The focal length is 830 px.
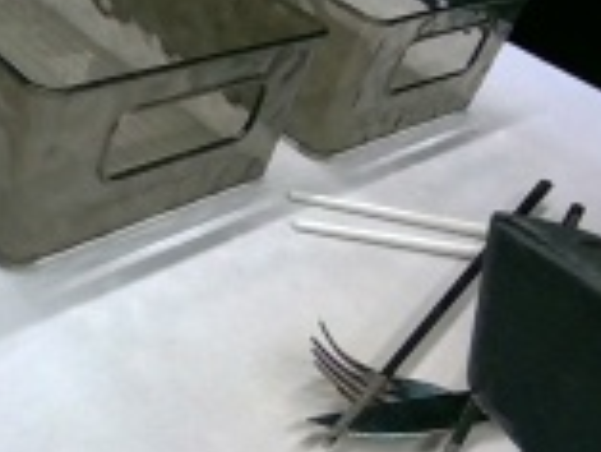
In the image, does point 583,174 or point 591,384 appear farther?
point 583,174

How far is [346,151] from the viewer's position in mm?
438

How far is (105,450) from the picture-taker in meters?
0.243

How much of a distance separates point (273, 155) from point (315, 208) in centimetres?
4.1

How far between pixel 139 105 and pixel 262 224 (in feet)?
0.323

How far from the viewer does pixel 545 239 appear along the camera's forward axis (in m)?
0.093

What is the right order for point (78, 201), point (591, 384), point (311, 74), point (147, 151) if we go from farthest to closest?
1. point (311, 74)
2. point (147, 151)
3. point (78, 201)
4. point (591, 384)

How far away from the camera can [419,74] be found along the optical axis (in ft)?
1.456

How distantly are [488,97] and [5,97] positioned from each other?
364mm

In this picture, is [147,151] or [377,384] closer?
[377,384]

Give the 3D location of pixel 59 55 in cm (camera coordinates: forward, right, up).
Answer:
(41.7, -12.5, 8.9)

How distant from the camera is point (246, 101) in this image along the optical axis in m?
0.344

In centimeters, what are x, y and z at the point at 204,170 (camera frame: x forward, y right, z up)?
(34.5, -4.0, 2.3)

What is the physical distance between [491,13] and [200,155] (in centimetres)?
20.4

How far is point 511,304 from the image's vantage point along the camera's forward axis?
3.78 inches

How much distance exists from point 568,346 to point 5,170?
21.6 cm

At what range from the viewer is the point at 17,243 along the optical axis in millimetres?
279

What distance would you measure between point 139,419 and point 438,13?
0.250m

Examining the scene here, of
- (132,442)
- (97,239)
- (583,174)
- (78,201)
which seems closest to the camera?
(132,442)

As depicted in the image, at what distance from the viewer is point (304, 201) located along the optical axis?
38.7 cm

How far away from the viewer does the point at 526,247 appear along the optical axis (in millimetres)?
93

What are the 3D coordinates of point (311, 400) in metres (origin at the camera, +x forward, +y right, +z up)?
(0.292, 0.002, -0.059)
